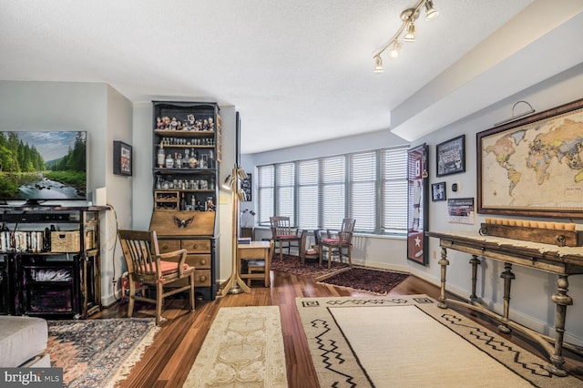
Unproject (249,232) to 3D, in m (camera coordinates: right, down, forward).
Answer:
(-1.08, 0.99, 7.05)

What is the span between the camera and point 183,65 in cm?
281

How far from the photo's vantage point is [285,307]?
10.4 ft

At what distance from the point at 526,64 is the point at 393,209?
344 centimetres

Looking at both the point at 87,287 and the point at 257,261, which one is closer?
the point at 87,287

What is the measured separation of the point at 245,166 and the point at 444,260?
18.3 feet

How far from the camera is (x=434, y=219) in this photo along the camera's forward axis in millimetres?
4207

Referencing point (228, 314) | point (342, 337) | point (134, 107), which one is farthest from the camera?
point (134, 107)

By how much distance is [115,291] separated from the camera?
10.8 feet

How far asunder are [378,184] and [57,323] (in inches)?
203

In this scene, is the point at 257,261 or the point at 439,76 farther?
the point at 257,261

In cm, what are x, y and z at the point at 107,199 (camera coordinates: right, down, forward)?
(-216, 7, 324)

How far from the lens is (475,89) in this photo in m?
2.71

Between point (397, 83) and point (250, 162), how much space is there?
4.97 m

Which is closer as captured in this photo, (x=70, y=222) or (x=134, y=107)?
(x=70, y=222)

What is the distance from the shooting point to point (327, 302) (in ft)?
10.9

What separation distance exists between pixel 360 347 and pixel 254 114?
11.3ft

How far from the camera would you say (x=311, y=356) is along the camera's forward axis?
2.13 metres

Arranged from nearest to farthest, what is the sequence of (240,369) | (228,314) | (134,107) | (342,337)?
(240,369), (342,337), (228,314), (134,107)

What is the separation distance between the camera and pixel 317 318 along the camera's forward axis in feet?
9.30

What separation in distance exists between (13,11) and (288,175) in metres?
5.44

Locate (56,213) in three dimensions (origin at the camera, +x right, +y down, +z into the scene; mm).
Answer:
(-2399, 200, 2811)

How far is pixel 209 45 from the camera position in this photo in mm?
2461
